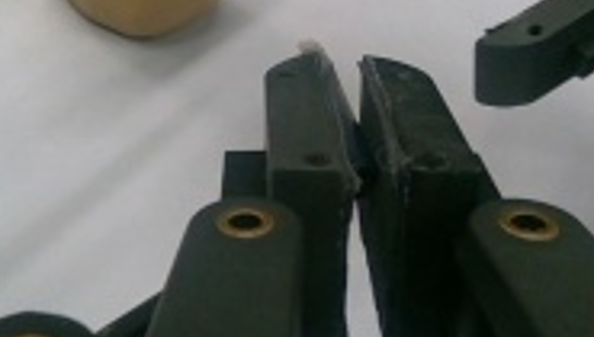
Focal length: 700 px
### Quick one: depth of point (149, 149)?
about 26.5 centimeters

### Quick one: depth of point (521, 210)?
about 7.8 centimeters

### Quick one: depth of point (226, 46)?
about 32.5 centimeters

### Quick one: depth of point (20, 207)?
about 22.9 centimeters

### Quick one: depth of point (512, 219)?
about 7.7 centimeters

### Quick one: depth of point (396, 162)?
about 8.3 centimeters

